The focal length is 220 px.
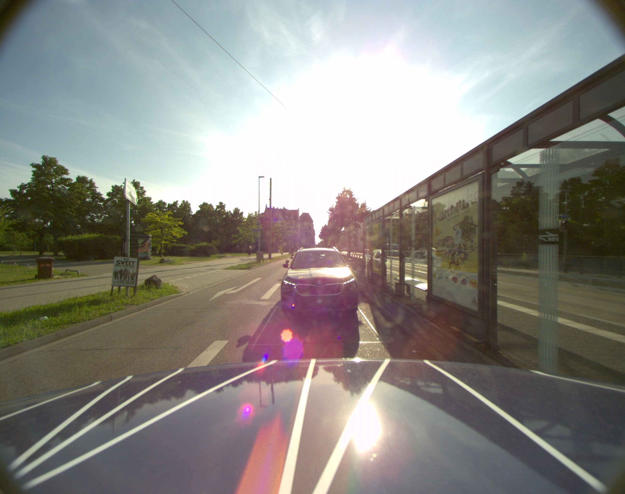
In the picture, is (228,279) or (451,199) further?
(228,279)

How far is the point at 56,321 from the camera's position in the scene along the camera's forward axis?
4.76 m

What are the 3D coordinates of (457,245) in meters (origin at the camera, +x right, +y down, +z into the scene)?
(2.11, -0.06, 3.22)

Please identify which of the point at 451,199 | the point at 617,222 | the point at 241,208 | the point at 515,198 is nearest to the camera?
the point at 451,199

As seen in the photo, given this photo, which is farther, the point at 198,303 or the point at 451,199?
the point at 198,303

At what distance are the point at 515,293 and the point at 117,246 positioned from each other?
33.0 m

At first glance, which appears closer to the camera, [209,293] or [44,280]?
[209,293]

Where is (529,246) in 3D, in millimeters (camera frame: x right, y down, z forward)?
(21831, -270, 22230)

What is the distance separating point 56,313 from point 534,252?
33.0m

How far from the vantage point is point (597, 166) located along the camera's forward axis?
9.75 feet

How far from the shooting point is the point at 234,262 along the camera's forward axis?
2228cm

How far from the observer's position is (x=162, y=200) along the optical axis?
44370mm

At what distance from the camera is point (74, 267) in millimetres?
16710

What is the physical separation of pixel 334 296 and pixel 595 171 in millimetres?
4238

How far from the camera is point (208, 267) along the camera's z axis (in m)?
17.0

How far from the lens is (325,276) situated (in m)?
5.13

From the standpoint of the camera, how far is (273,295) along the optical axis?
7820mm

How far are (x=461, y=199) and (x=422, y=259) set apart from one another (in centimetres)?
2734

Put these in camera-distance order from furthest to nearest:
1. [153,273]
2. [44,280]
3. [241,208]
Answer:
[241,208], [153,273], [44,280]

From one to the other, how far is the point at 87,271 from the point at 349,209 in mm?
17154

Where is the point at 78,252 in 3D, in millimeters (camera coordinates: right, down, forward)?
(-24470, 272, 22824)

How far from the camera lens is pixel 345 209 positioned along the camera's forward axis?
16651mm

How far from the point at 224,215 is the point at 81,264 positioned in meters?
40.2
